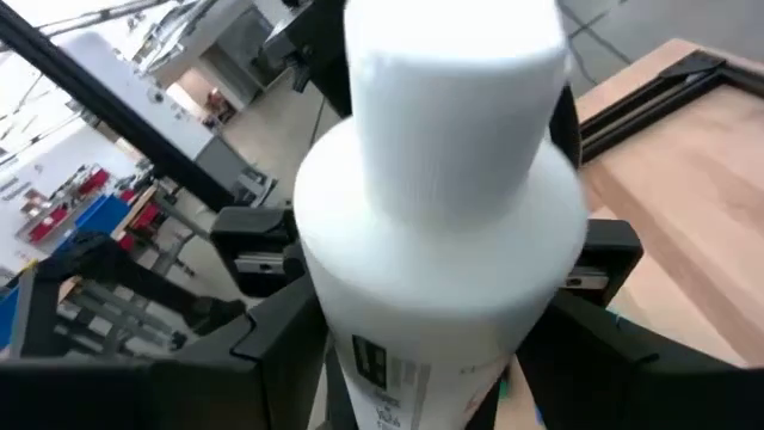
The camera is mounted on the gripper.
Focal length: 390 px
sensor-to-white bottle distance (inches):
2.0
